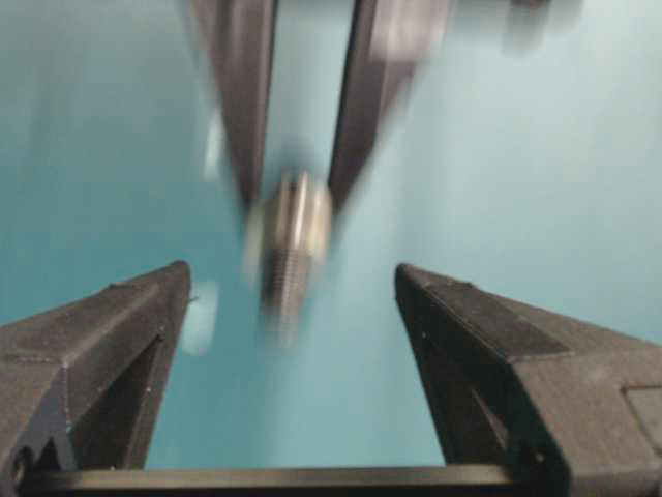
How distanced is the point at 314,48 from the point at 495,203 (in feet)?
0.324

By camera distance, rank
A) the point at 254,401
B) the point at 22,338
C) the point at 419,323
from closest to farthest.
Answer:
the point at 22,338, the point at 419,323, the point at 254,401

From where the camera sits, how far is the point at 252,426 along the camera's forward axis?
210 millimetres

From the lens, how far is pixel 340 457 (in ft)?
0.697

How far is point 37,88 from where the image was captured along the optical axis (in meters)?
0.242

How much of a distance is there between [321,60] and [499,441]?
20.1 centimetres

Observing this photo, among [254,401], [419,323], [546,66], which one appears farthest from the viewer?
[546,66]

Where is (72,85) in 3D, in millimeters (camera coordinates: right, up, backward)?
(-92, 59, -246)

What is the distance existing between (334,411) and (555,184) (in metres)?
0.135

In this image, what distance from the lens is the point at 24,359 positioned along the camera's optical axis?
0.081m

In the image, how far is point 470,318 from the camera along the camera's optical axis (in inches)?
3.93

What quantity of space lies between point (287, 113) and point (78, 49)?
0.275 feet

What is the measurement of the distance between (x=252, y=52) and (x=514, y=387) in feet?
0.347

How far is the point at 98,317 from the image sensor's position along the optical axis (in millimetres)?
100

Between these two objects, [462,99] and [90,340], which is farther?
[462,99]

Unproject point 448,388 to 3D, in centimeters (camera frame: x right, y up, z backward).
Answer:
(2.5, -2.7, -12.5)

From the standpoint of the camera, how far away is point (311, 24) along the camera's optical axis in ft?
0.919

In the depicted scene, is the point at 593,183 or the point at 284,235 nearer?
the point at 284,235

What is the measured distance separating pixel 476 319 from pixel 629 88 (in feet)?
0.826

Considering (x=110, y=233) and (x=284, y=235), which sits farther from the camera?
(x=110, y=233)

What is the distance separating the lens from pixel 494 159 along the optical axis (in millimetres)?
272

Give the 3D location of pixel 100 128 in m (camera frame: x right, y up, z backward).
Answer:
(-0.080, 0.042, -0.241)

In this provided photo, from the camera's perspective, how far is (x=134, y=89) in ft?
0.820
